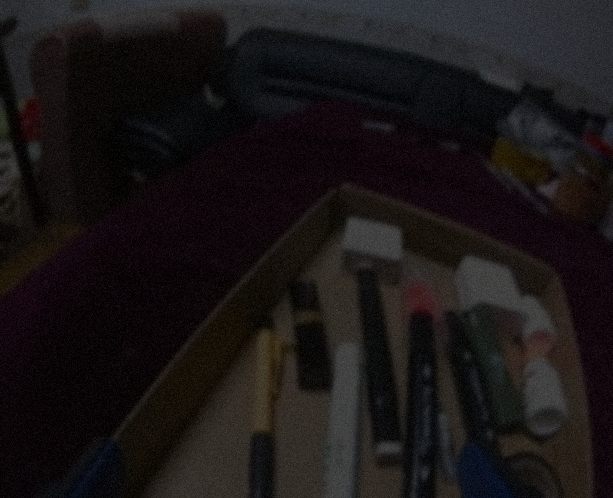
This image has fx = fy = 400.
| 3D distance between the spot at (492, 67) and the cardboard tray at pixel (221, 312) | 174.5 centimetres. |
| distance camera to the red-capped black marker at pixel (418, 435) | 16.1 centimetres. |
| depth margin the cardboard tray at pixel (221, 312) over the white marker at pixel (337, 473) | 4.6 centimetres. |
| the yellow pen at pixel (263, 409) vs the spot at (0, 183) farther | The spot at (0, 183). |
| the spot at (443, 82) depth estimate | 138.5 centimetres. |
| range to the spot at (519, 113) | 130.3 centimetres. |
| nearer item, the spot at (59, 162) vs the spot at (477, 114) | The spot at (59, 162). |
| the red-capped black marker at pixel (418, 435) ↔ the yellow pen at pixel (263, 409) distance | 7.5 centimetres. |
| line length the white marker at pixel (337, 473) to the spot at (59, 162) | 133.6 centimetres. |
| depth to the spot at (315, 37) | 152.1 centimetres. |
